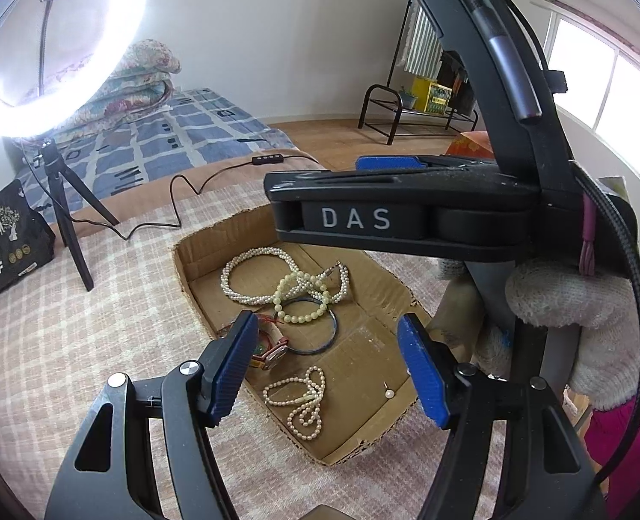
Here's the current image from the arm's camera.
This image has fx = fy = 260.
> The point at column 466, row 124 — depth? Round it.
Close to 93in.
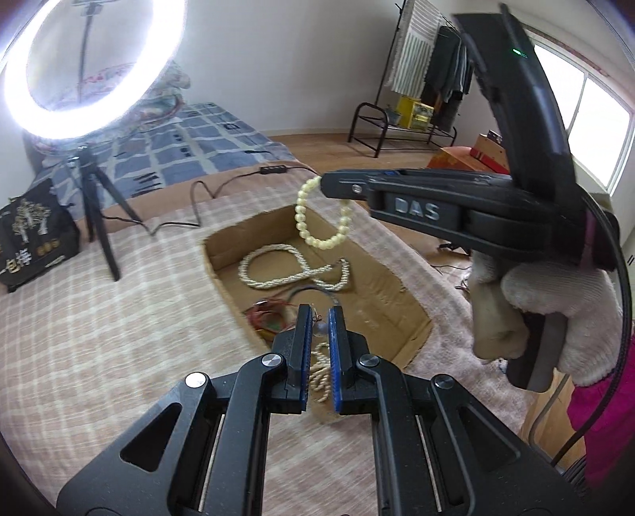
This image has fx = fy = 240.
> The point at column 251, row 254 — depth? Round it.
Close to 13in.
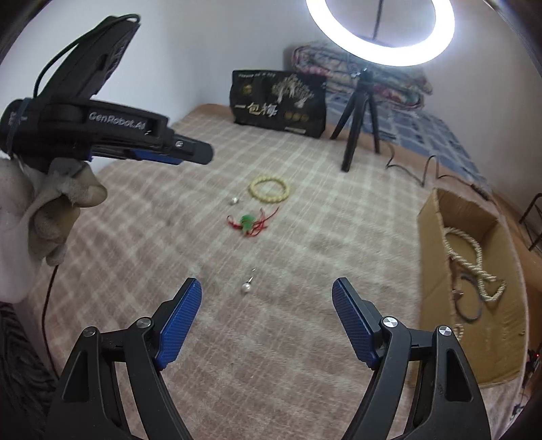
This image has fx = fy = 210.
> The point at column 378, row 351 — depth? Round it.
Close to 2in.
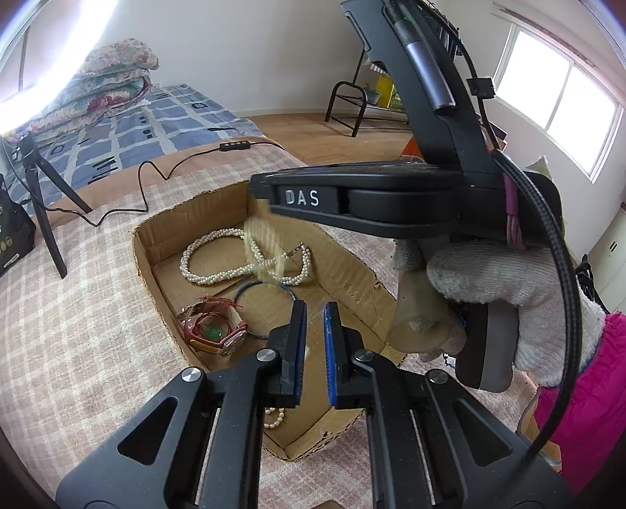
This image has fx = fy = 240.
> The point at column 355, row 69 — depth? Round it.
Close to 68in.
